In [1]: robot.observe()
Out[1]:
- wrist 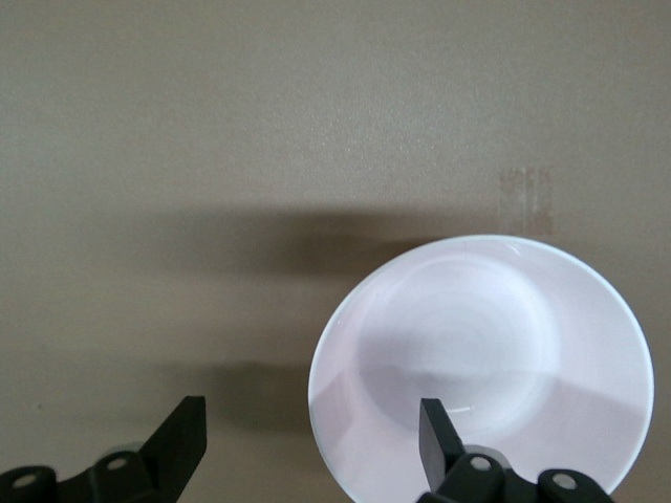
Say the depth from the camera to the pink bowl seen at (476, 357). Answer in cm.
18.5

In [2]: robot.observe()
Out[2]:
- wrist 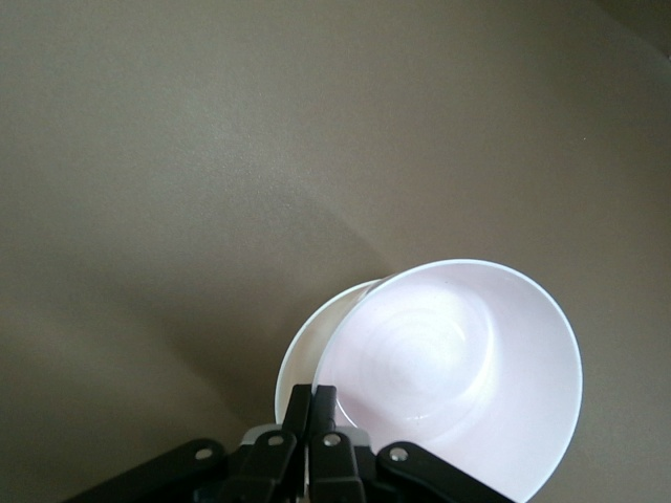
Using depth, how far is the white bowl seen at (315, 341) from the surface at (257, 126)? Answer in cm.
12.5

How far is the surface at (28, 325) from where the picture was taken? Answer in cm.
21.0

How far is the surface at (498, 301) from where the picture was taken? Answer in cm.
18.7

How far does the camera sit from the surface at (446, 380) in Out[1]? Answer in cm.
18.8

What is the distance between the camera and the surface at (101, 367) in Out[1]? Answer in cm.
19.8

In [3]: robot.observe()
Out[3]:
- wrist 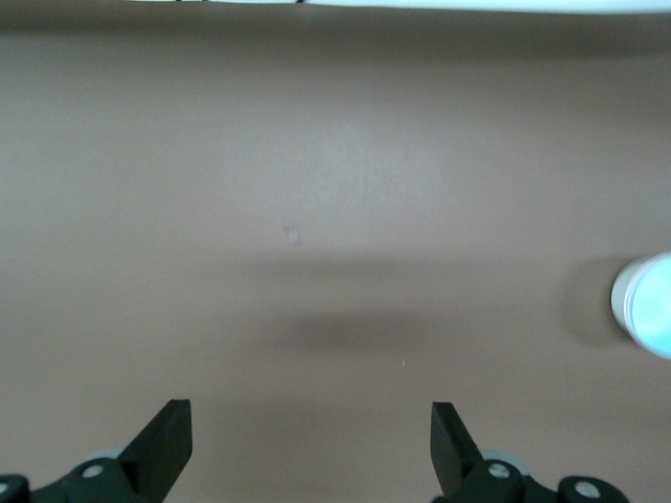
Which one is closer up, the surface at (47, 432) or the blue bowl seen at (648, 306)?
blue bowl seen at (648, 306)

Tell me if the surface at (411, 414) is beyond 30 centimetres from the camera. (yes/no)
yes

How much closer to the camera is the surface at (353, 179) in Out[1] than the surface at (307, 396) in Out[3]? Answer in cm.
37.3

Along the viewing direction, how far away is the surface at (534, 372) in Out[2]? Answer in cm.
18.4

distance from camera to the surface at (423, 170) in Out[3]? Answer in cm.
50.6

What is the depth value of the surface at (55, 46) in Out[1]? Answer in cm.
17.4

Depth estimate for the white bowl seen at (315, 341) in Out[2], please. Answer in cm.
23.0

